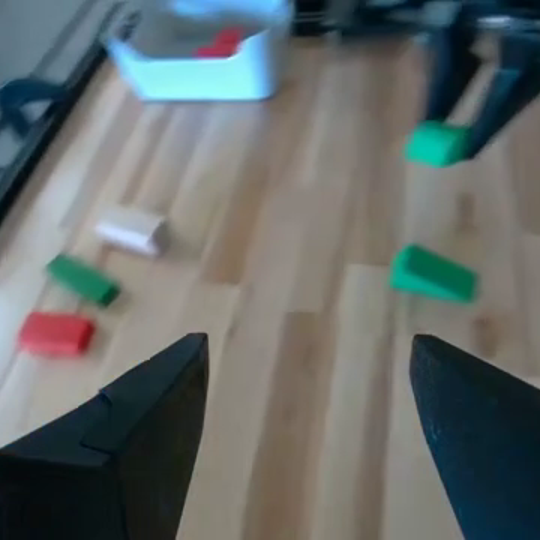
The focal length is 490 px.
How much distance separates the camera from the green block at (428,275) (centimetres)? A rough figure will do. 38 cm
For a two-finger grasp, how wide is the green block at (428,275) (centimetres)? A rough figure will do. 3 cm
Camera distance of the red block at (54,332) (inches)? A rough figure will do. 16 in
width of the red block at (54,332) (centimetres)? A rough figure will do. 3 cm
